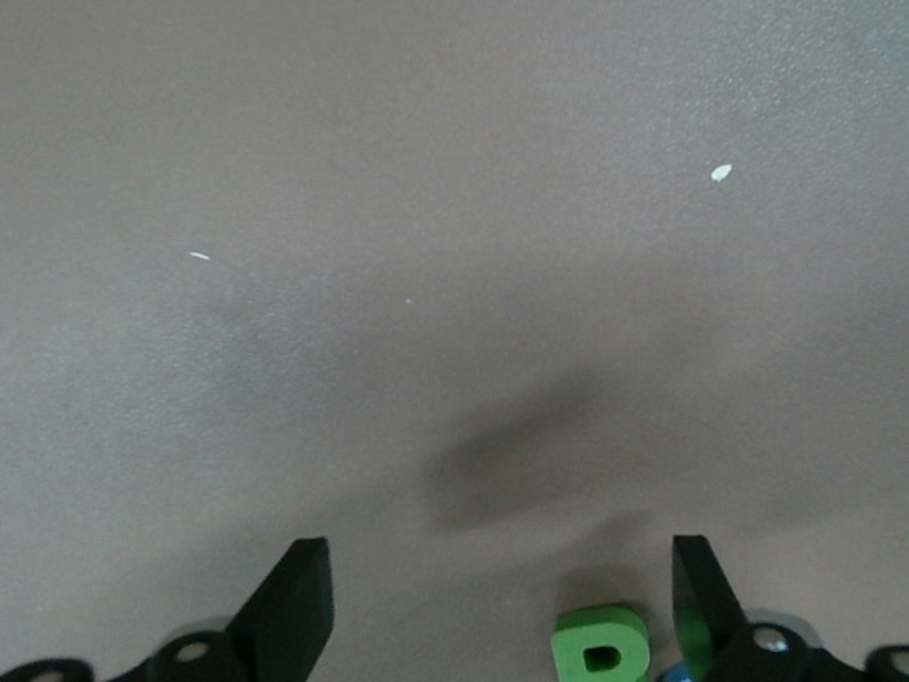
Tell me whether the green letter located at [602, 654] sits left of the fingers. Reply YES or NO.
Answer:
NO
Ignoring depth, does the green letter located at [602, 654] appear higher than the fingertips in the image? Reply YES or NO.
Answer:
NO
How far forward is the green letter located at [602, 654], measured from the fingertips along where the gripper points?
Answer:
0.7 inches
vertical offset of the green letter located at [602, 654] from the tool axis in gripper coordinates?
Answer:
down: 1.4 inches
